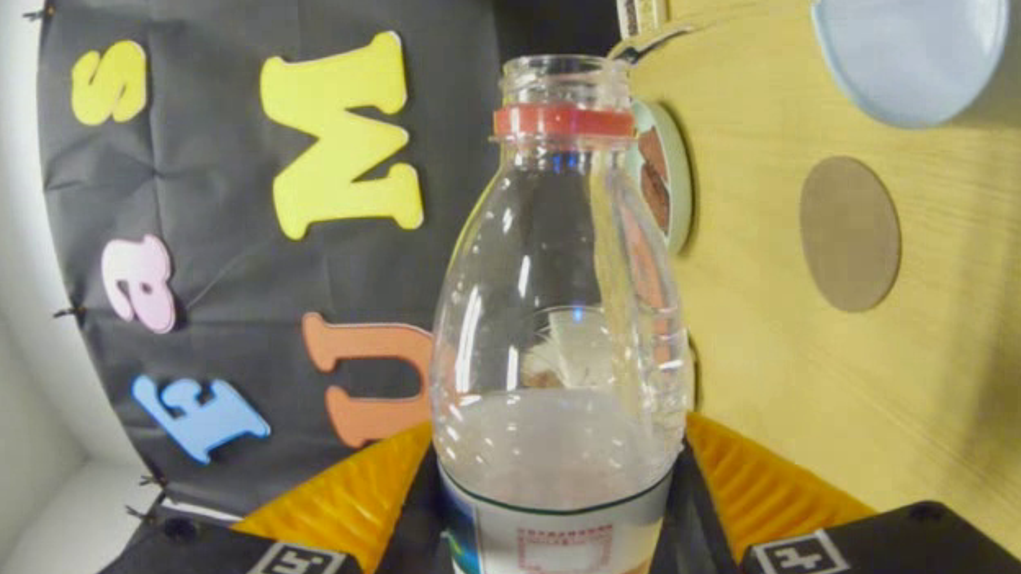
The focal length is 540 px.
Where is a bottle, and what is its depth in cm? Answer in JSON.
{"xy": [557, 354], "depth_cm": 9.9}
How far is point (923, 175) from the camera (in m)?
0.21
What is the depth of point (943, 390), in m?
0.20
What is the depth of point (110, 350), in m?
0.92
